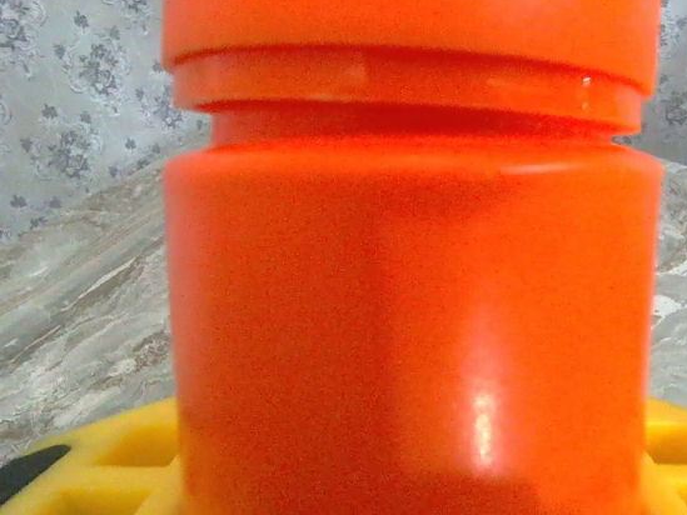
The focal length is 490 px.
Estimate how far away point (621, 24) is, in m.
0.050
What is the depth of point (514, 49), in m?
0.046
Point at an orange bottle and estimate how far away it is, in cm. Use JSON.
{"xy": [413, 220], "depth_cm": 4.5}
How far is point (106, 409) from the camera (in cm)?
31.3
